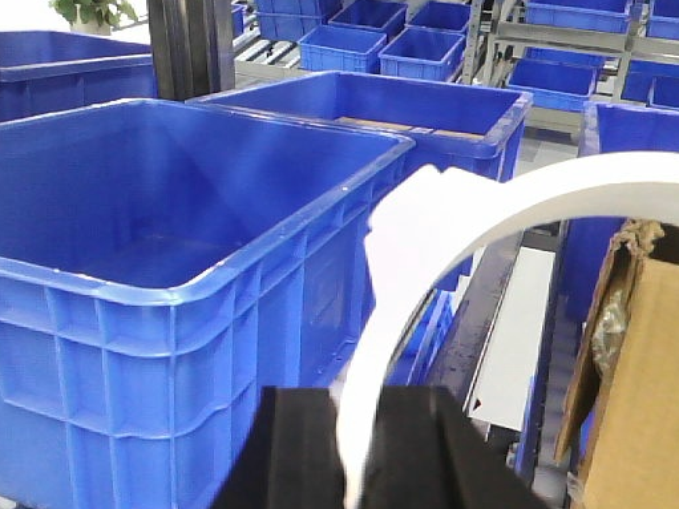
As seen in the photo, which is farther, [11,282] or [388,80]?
[388,80]

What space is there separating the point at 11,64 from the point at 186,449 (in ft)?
3.286

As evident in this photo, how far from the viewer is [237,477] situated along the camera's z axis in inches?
3.53

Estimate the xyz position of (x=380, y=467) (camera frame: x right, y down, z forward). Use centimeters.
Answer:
(0.6, 3.0, 9.3)

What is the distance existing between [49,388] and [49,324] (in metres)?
0.045

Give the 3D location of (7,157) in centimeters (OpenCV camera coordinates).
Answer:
(-28.1, -8.2, 57.2)

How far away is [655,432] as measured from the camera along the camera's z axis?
0.355 m

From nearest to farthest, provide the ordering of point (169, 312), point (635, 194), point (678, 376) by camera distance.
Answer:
point (635, 194) → point (169, 312) → point (678, 376)

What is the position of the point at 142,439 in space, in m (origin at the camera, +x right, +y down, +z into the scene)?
(-0.100, 0.094, 0.341)

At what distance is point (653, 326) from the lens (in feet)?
1.116

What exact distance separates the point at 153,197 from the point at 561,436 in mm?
523

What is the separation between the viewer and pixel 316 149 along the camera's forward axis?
67.4 cm

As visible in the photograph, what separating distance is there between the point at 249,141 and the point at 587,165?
24.23 inches

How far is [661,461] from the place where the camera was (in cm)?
35.7

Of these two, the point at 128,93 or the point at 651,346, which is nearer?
the point at 651,346

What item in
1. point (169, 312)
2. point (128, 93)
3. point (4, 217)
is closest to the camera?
point (169, 312)

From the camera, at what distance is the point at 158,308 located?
30.3cm

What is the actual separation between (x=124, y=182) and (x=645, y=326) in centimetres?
55.5

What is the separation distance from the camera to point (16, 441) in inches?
14.81

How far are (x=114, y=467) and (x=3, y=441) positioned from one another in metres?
0.083

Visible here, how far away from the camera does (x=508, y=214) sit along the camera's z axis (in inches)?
4.33

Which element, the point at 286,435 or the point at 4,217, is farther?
the point at 4,217

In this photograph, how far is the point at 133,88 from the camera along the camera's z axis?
1.022 metres
